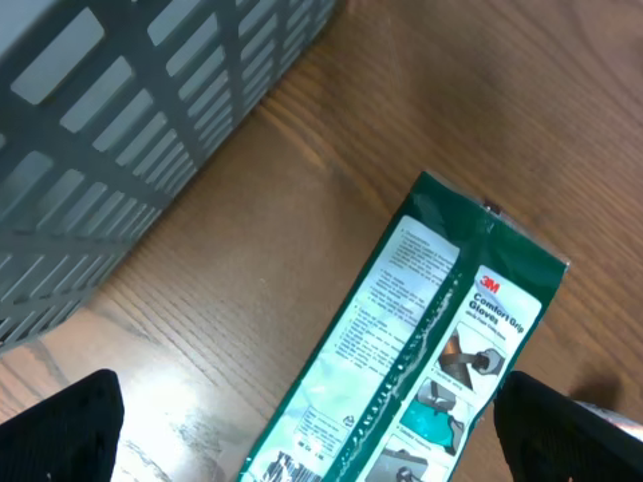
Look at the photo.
Are the camera and the surface at (52, 379) separated by more than 20 cm?
Yes.
Please tell me whether the surface at (154, 234) or the surface at (58, 415) is farther from the camera.
The surface at (154, 234).
Where along the depth axis is the surface at (314, 56), counting from the camera, in centimetres?
35 cm.
Quick one: depth of the surface at (610, 62), in centimetres?
38 cm.
What distance is the surface at (99, 107) from the camera at, in centimetres?
13 cm.
Tell me if the surface at (441, 95) is beyond 58 cm from the camera.
No.
Based on this photo, what's the distance between the surface at (441, 95) and the surface at (154, 234), in centimetres?
26 cm.
dist the surface at (52, 379) to the surface at (610, 62), in centimetres?
52 cm.
